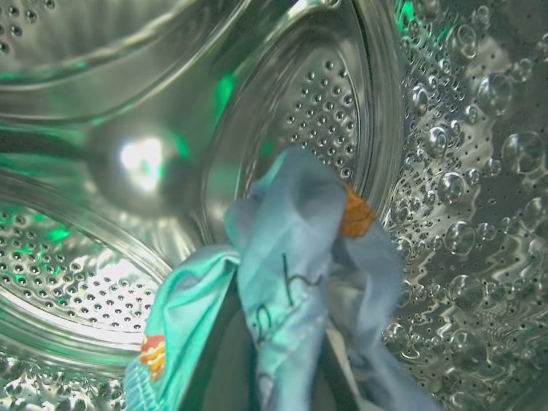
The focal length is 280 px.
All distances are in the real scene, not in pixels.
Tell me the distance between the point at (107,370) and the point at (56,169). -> Approx. 19.7 centimetres
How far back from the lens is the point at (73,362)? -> Approx. 24.6 centimetres
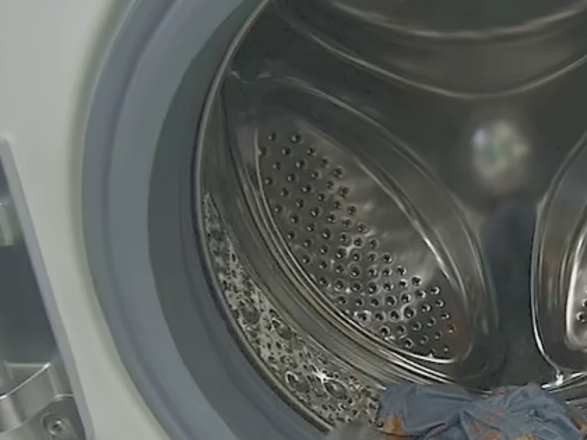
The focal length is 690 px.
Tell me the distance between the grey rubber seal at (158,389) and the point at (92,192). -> Approx. 8.8 centimetres
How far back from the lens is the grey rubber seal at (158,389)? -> Approx. 32.2 centimetres
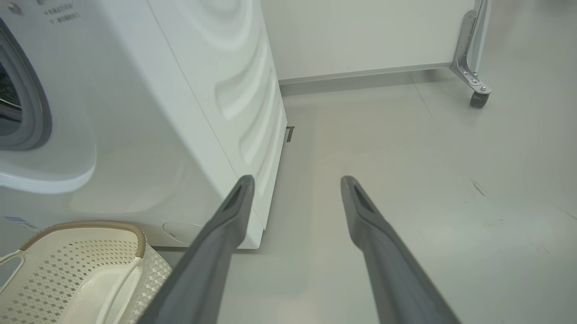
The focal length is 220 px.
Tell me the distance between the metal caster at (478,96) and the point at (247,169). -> Approx. 72.9 centimetres
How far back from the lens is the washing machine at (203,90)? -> Approx. 27.4 centimetres
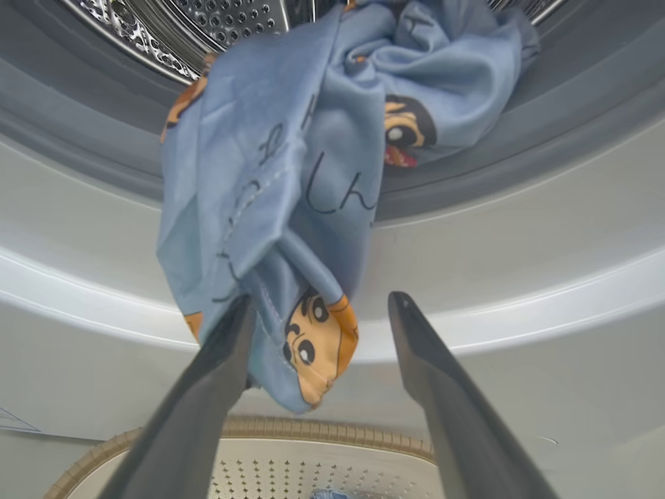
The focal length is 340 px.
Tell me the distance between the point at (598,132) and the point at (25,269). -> Approx. 28.1 centimetres
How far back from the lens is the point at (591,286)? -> Approx. 15.3 centimetres
